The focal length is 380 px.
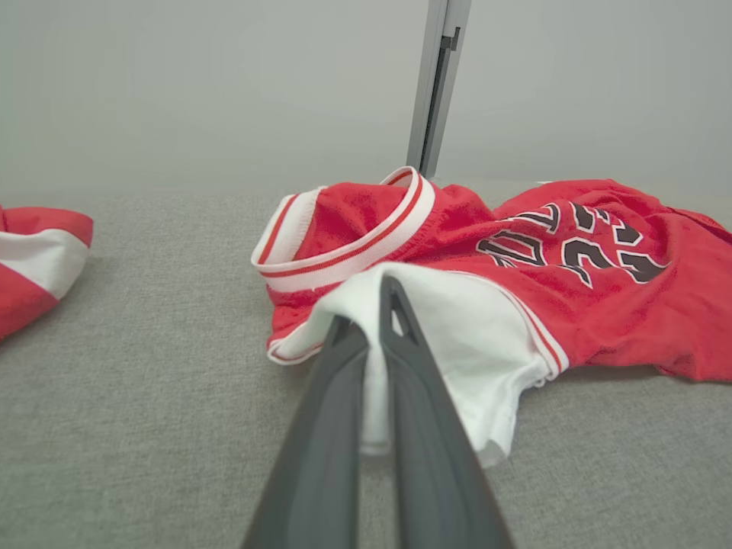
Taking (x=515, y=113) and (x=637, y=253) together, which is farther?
(x=515, y=113)

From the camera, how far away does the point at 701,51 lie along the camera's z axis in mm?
642

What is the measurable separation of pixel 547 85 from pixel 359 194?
621mm

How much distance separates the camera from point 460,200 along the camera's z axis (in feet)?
0.783

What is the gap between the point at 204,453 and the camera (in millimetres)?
163

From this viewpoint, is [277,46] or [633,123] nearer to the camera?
[277,46]

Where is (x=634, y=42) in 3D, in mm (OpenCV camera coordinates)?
(485, -421, 622)

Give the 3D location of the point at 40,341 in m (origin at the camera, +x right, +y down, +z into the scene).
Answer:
(-0.175, 0.036, 0.206)

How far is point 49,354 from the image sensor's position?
0.199 metres

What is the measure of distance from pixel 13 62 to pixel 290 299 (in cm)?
64.7

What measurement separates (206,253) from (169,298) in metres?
0.051

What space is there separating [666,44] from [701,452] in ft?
2.590

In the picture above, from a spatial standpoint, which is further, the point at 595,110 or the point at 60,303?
the point at 595,110

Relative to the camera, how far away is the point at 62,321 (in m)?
0.217

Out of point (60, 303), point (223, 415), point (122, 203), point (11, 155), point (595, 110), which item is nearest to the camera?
point (223, 415)

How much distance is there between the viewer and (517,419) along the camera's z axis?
0.181 m

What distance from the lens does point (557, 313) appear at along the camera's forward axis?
0.214m

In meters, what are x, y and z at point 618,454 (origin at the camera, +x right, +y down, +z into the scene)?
(0.120, 0.085, 0.170)

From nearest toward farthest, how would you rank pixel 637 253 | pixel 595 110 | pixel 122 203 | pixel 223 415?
pixel 223 415, pixel 637 253, pixel 122 203, pixel 595 110

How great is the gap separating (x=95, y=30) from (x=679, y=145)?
3.623ft

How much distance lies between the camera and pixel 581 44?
2.018ft

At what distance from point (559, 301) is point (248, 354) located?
0.181 metres

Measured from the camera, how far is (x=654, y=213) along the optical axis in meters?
0.318
